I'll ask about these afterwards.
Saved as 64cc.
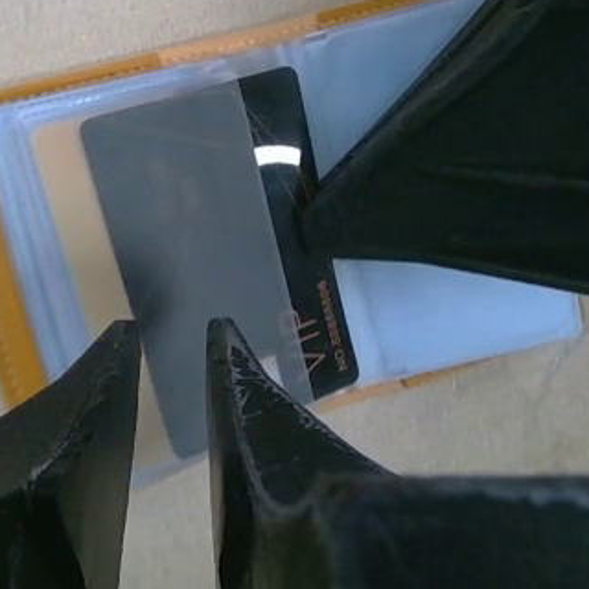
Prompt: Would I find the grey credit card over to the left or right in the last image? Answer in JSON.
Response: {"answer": "left"}

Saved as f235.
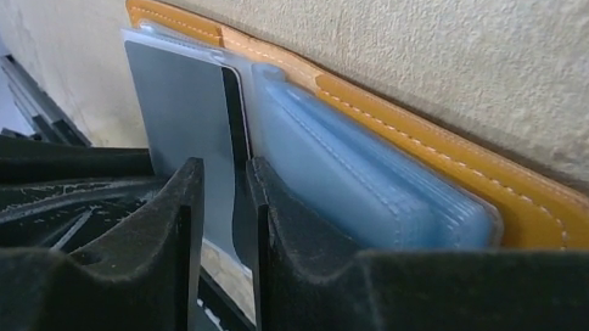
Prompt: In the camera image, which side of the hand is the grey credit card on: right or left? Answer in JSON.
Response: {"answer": "left"}

